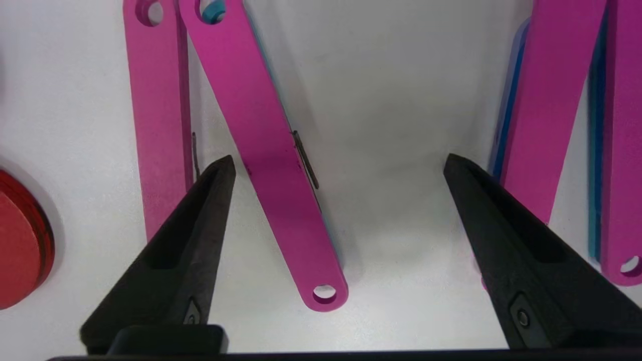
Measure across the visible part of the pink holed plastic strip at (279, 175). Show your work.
Actual size ≈ 11.7 cm
Edges: (218, 23), (333, 309)
Size in pixels = √((333 − 218)² + (309 − 23)²) = 308 px
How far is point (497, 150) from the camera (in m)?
0.124
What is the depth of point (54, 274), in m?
0.146
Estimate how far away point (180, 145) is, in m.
0.117
